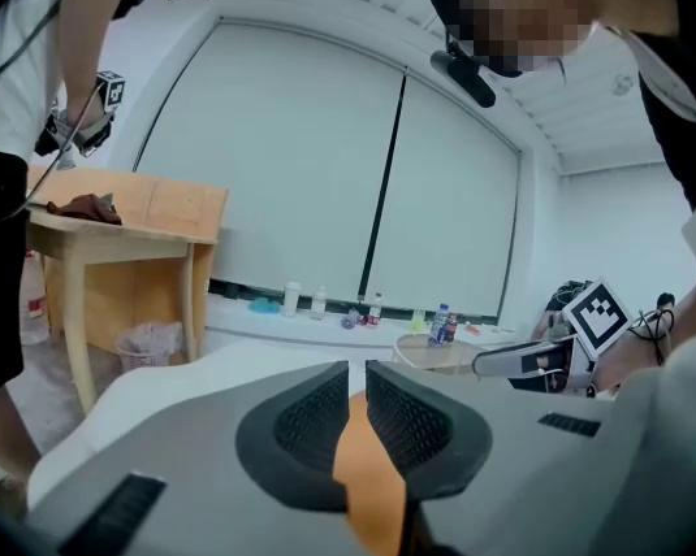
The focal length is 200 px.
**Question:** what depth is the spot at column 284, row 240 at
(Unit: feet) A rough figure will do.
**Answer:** 4

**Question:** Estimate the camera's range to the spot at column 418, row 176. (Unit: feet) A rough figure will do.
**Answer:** 4

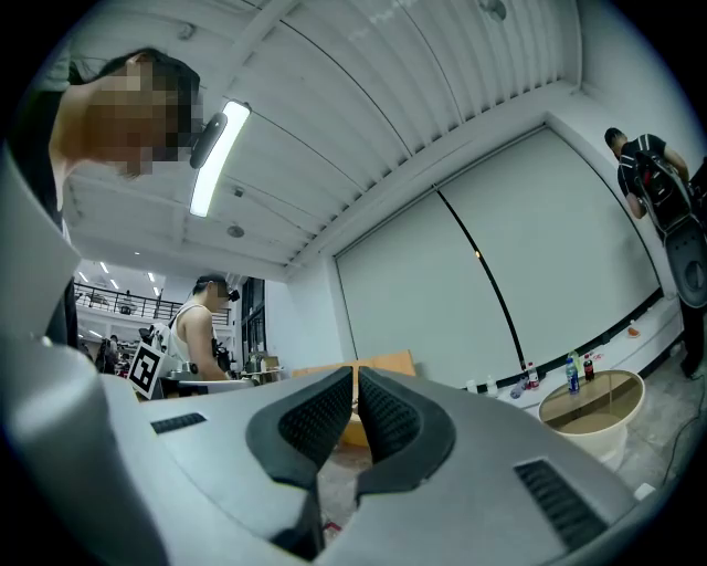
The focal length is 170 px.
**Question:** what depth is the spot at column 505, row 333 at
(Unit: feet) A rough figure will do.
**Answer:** 4

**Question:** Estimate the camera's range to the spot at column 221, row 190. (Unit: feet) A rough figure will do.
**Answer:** 5

